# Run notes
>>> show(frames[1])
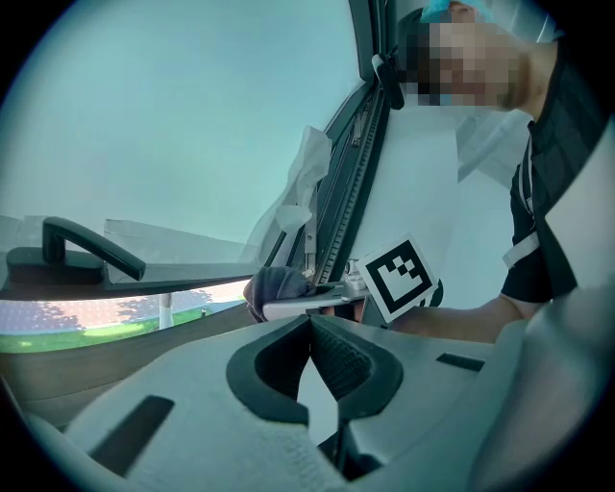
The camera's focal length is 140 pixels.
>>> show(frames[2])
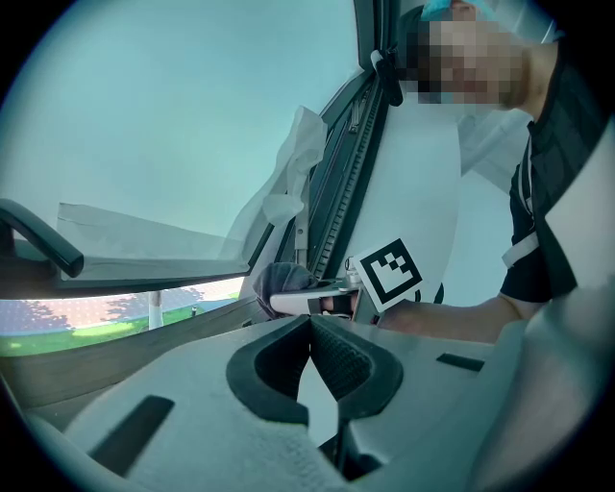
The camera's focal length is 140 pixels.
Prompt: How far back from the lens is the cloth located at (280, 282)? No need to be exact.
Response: ~0.20 m

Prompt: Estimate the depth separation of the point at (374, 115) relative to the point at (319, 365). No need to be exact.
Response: ~0.21 m

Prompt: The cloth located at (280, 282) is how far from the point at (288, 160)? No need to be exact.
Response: ~0.24 m

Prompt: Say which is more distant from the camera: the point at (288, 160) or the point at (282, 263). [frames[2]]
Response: the point at (288, 160)

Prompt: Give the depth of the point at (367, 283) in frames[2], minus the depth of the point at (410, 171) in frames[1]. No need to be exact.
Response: -0.20 m

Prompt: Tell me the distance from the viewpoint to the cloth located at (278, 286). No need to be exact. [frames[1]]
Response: ~0.17 m

